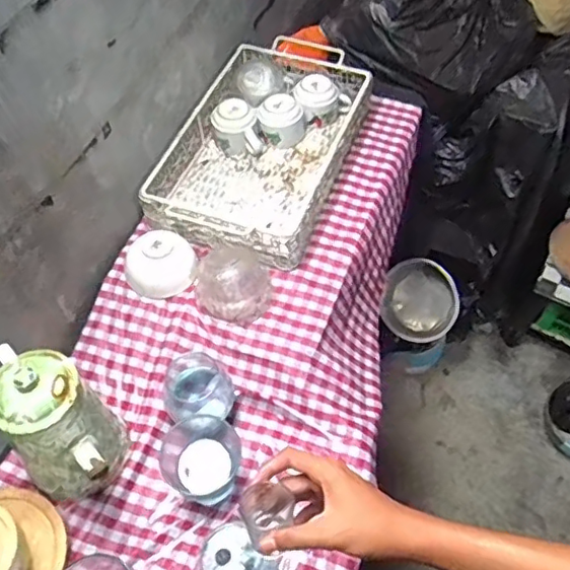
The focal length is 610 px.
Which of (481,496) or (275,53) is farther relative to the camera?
(481,496)

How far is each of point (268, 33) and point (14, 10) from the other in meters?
0.743

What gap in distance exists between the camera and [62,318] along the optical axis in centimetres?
87.3

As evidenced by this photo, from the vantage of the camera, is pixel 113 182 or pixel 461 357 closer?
pixel 113 182

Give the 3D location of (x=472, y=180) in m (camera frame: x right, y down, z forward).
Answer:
(0.388, -0.218, 1.256)

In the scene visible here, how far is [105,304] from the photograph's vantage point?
0.916 m

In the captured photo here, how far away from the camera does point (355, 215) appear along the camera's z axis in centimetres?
98.9

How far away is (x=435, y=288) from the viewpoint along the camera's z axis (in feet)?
5.239

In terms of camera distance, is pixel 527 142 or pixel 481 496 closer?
pixel 527 142

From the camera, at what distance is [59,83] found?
722mm

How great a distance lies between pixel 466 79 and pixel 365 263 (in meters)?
0.443

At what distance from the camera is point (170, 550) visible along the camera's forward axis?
741mm

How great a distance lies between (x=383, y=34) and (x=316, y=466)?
86.4 cm

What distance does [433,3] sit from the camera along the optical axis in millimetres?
1114

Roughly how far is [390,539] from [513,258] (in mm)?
1031

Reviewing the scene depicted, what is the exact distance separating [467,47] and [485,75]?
0.215 ft

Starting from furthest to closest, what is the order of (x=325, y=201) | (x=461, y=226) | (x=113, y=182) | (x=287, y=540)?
1. (x=461, y=226)
2. (x=325, y=201)
3. (x=113, y=182)
4. (x=287, y=540)

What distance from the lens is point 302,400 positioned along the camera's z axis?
2.724 ft

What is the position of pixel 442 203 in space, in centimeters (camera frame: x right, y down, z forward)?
(35.7, -18.5, 136.9)

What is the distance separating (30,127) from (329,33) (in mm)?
675

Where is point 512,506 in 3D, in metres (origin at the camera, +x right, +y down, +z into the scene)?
(0.559, 0.544, 1.487)

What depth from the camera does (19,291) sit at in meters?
0.772

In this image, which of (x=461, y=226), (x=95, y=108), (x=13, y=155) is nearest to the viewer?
(x=13, y=155)
